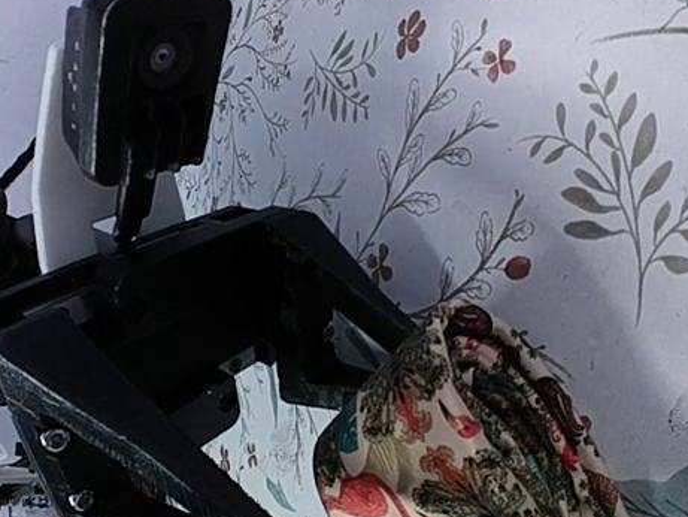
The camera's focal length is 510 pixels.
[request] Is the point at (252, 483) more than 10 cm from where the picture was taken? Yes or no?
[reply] Yes
